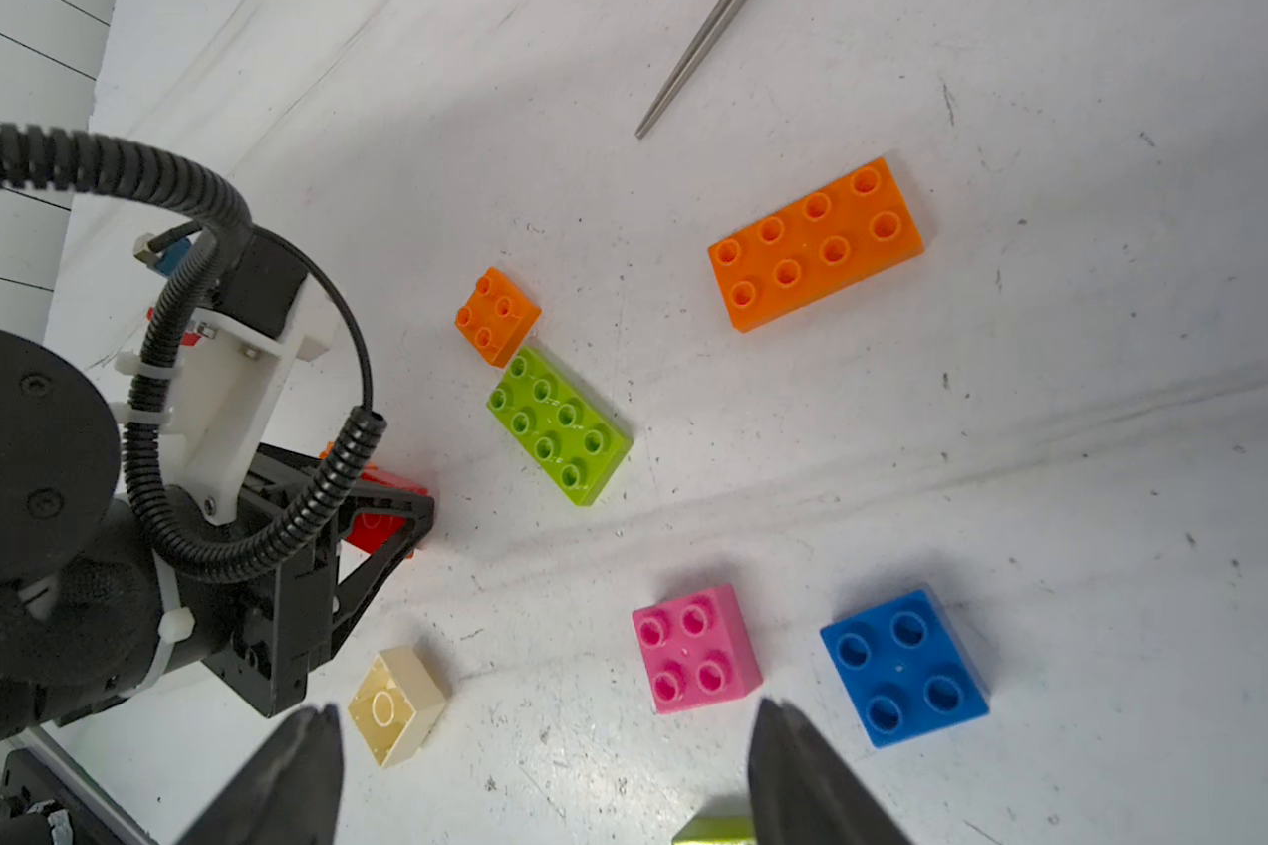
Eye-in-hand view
Tell me the width of the pink square plastic brick in the real world. Roughly is fine.
Answer: Close to 3 cm.
How far away from the viewer does the pink square plastic brick sit? Roughly is fine.
Answer: Depth: 22 cm.
